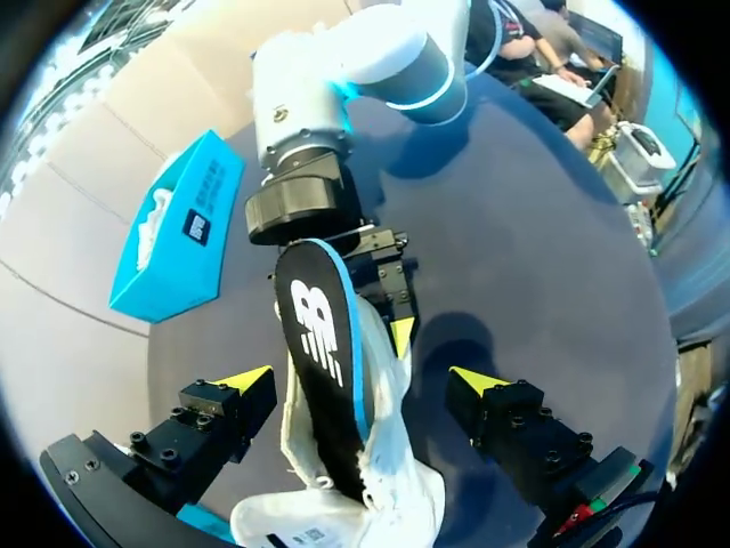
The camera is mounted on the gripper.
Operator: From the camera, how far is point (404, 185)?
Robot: 302 mm
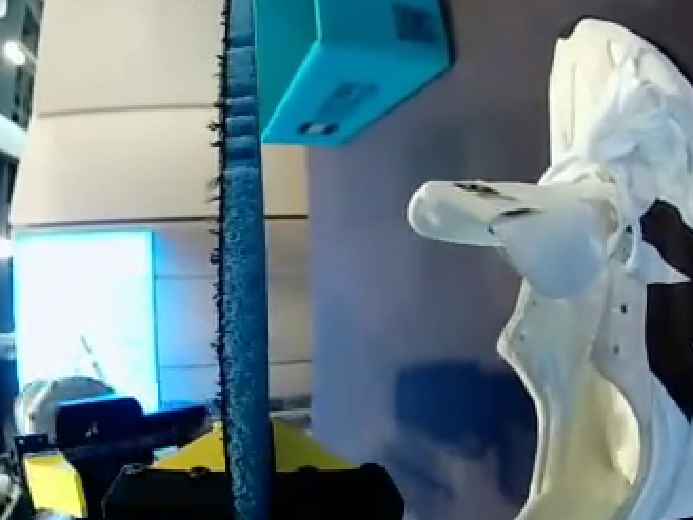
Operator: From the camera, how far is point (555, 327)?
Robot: 202 mm
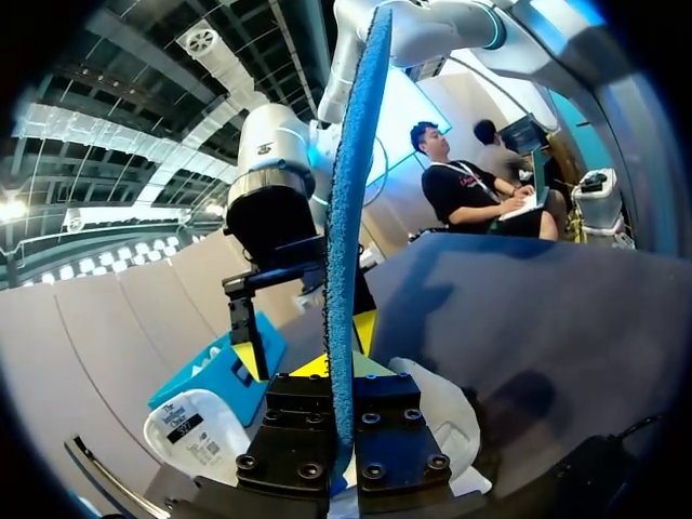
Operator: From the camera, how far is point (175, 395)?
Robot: 314 mm
